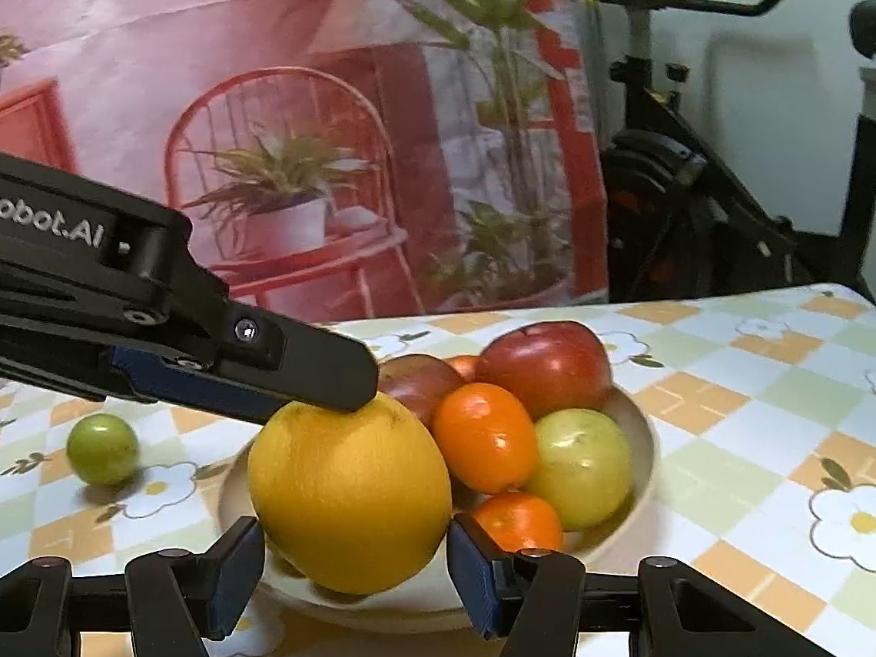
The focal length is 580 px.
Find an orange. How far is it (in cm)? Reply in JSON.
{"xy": [482, 428], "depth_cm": 19.0}
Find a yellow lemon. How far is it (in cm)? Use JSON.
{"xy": [350, 493], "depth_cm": 12.6}
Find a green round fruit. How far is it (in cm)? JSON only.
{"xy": [102, 445], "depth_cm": 31.1}
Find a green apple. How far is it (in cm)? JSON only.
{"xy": [584, 479], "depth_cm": 19.1}
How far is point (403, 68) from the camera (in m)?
0.925
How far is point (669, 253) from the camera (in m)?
1.123
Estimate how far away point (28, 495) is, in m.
0.341
